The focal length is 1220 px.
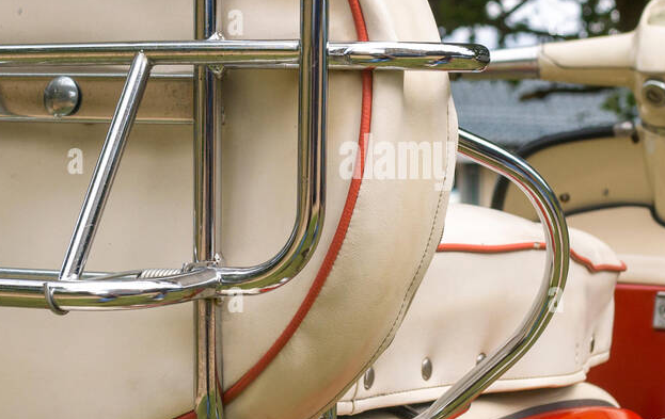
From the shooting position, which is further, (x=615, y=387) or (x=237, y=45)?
(x=615, y=387)

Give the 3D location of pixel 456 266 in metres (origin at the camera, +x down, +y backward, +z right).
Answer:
(0.07, -1.42, 0.14)

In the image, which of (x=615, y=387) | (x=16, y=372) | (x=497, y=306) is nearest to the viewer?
(x=16, y=372)

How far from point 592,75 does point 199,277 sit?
1.42 m

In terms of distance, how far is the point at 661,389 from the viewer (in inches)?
86.3

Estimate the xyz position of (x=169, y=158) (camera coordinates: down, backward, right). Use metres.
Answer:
(-0.04, -1.04, -0.14)

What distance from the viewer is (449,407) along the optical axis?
4.16 feet

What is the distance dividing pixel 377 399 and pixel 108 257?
0.42 meters

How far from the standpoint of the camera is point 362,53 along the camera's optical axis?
947 mm

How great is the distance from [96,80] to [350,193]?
249 mm

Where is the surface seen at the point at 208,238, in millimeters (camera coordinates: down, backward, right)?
(23, -980, -98)

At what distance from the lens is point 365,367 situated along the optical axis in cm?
105

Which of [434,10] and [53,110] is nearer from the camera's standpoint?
[53,110]

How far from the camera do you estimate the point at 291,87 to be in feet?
3.21

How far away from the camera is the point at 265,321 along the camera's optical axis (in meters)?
0.99

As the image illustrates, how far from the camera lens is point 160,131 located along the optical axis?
1045mm

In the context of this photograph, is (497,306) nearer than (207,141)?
No

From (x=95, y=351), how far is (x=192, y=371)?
94 millimetres

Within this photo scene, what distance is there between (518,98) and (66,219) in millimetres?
6616

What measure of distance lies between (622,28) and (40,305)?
614cm

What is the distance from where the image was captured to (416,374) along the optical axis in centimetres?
139

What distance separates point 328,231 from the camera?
0.96m

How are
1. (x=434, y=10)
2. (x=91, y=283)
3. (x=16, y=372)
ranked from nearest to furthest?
(x=91, y=283) → (x=16, y=372) → (x=434, y=10)
